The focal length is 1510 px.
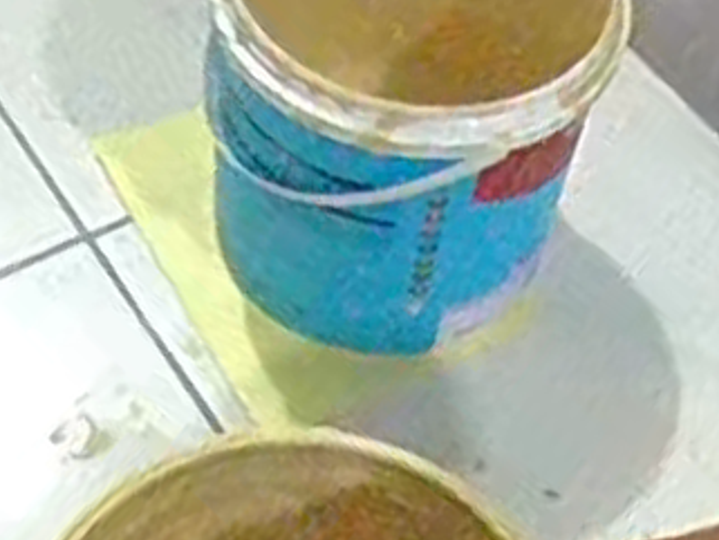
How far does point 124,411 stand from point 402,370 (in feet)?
0.443

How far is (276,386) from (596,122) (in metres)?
0.227

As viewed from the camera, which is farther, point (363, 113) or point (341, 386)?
point (341, 386)

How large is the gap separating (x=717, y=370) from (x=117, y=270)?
314 millimetres

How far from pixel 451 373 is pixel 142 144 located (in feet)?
0.660

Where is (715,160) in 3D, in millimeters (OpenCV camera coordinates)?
(195, -60, 825)

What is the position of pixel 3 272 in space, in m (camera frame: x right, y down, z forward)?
(-0.181, 0.001, 0.774)

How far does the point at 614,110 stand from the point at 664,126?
32mm

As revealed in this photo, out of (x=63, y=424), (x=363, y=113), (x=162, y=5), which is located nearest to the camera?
(x=363, y=113)

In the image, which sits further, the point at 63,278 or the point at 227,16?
the point at 63,278

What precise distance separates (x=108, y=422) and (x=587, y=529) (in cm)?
23.6

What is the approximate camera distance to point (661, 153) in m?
0.813

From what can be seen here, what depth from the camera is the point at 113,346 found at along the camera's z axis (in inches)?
29.42

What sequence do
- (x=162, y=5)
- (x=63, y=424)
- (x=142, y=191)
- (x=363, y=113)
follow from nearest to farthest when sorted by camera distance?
(x=363, y=113)
(x=63, y=424)
(x=142, y=191)
(x=162, y=5)

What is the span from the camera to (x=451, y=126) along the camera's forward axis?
611 mm

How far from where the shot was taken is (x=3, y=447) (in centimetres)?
72.2

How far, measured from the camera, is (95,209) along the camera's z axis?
783 millimetres

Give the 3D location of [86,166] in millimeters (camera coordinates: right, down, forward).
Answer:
(-142, -54, 790)

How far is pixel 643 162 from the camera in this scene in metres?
0.810

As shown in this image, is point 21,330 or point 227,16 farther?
point 21,330

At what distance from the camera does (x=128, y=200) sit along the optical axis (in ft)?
2.573

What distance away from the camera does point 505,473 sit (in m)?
0.737

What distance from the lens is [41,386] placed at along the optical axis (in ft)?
2.426
